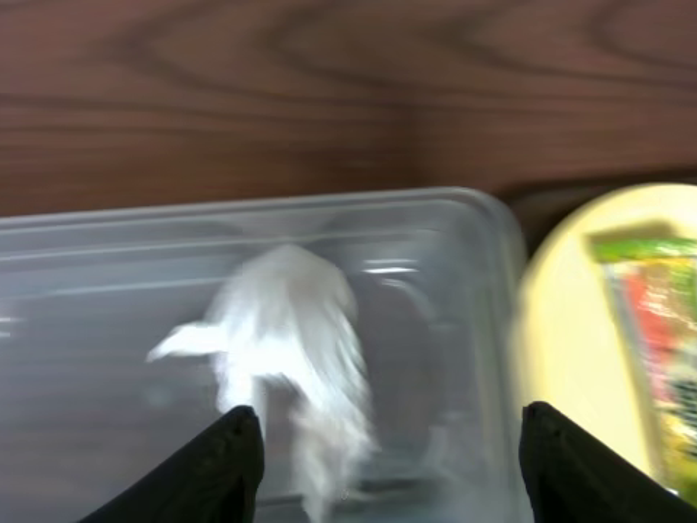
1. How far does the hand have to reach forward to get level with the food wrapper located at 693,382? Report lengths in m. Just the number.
0.126
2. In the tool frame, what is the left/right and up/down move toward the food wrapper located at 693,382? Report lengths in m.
0.165 right, 0.096 down
